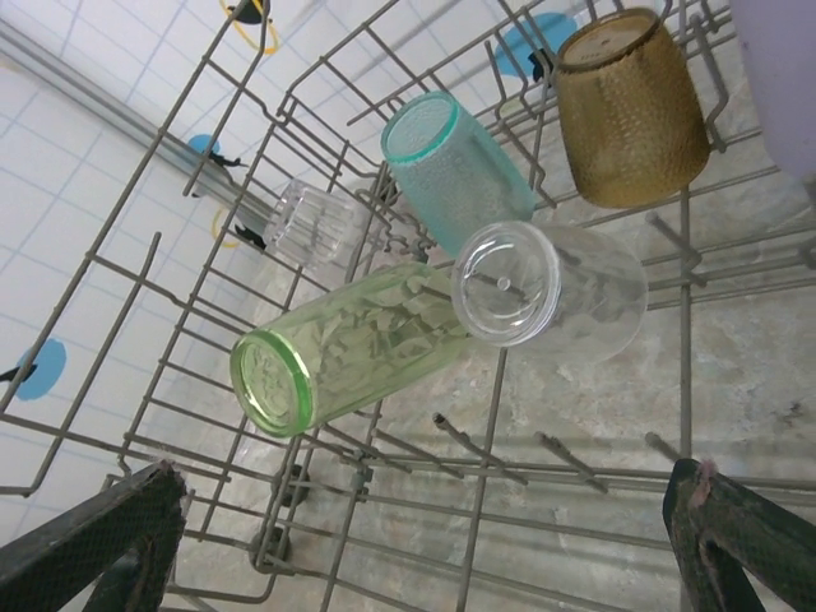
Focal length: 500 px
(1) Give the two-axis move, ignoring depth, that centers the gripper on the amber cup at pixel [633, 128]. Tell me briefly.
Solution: Slide 10.8cm right and 4.4cm up.
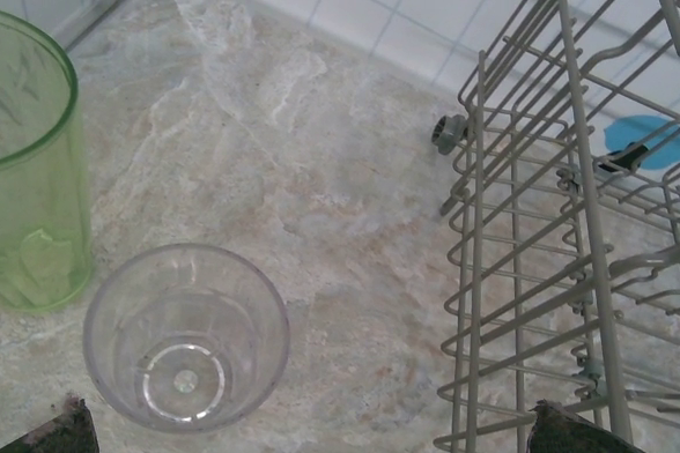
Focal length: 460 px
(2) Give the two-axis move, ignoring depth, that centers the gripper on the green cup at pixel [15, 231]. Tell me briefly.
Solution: Slide 11.7cm left and 0.7cm up.
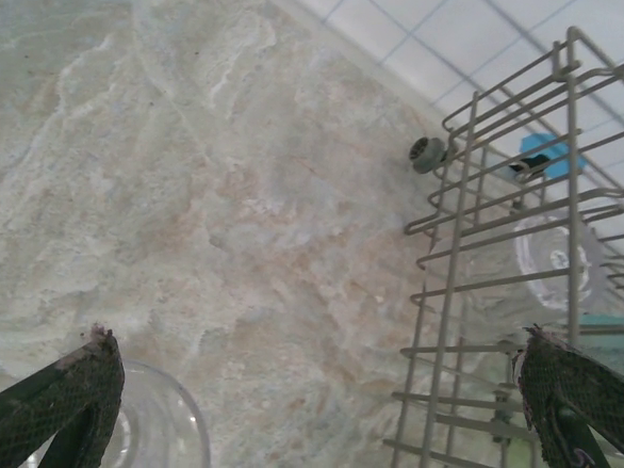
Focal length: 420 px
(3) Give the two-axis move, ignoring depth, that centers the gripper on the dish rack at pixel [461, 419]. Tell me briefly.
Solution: Slide 11.3cm right and 22.4cm down.
